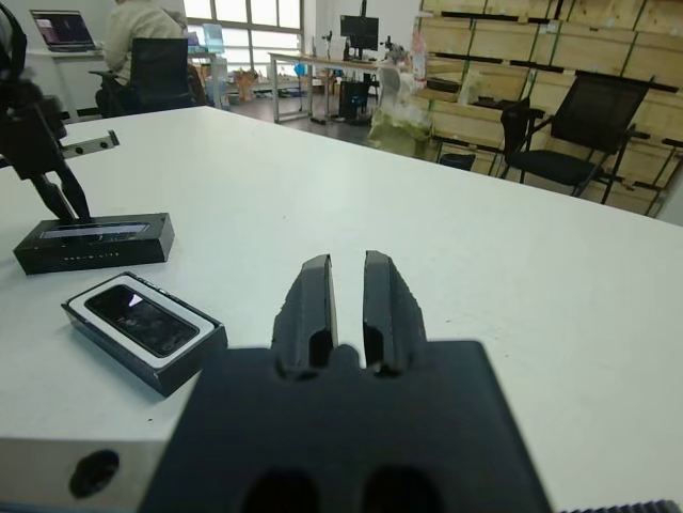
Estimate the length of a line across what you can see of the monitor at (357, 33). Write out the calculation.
True span ≈ 39.8 cm
Edge pixels: (340, 33), (378, 33)
Span in pixels = 378 - 340 = 38 px
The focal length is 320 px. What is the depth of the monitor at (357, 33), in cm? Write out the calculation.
Depth = focal length * true span / span in pixels = 320 * 39.8 / 38 = 335.2 cm
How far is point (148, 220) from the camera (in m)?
0.31
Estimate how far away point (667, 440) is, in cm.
18.8
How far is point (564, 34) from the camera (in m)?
1.99
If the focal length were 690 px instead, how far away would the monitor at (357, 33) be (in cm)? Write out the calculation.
Depth = focal length * true span / span in pixels = 690 * 39.8 / 38 = 722.7 cm
